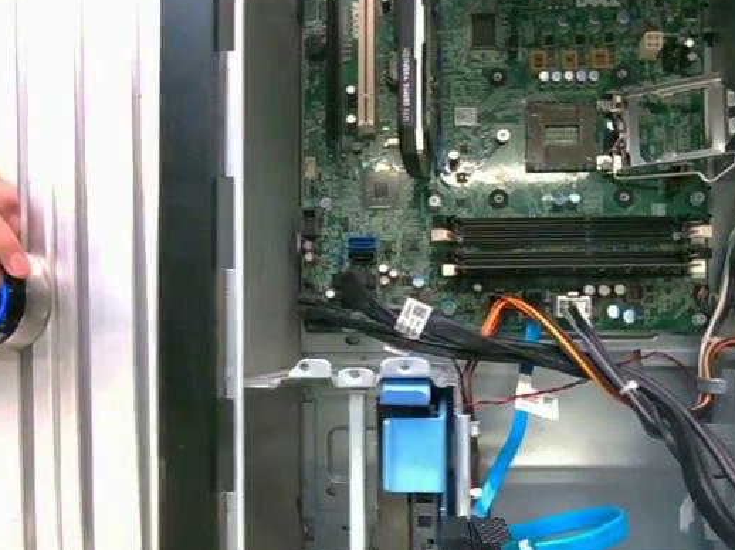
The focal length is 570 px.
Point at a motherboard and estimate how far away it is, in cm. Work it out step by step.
Pixel: (467, 153)
Endpoints: (304, 156), (681, 156)
Size in pixels = 681 - 304 = 377 px
True size ≈ 22.1 cm
Depth = focal length · true size / size in pixels = 570 · 22.1 / 377 = 33.4 cm
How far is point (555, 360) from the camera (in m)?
0.284
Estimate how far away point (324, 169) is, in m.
0.344
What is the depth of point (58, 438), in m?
0.369
